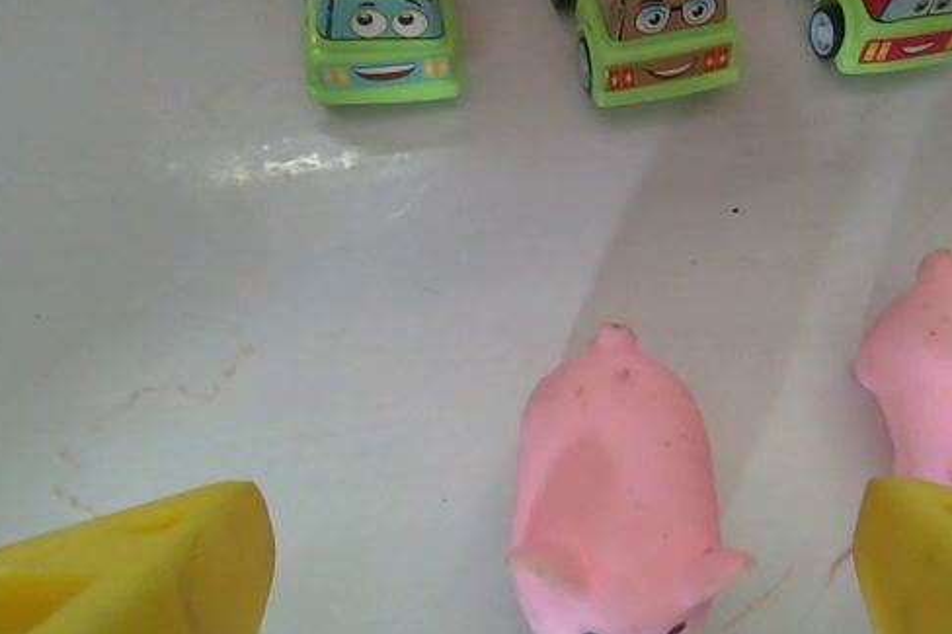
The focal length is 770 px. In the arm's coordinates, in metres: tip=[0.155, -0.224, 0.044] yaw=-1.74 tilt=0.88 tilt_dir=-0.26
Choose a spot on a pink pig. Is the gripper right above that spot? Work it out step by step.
Pink pig: at (617, 527)
Going straight down, the gripper lands at: (554, 524)
Offset right in the picture ≈ 0.009 m
Offset up in the picture ≈ 0.000 m
Picture right, in the arm's axes = (cos(yaw), sin(yaw)) = (cos(-1.74), sin(-1.74)) = (-0.168, -0.986)
Picture up, in the arm's axes = (-sin(yaw), cos(yaw)) = (0.986, -0.168)
Move = offset right * picture right + offset up * picture up = 0.009 * (-0.168, -0.986) + 0.000 * (0.986, -0.168) = (-0.002, -0.009) m
Goal = tip + move = (0.155, -0.224) + (-0.002, -0.009) = (0.153, -0.233) m
Length of the move = sqrt((-0.002)^2 + (-0.009)^2) = 0.009 m
Lined up (within 0.02 m)? 0.009 < 0.02, so yes
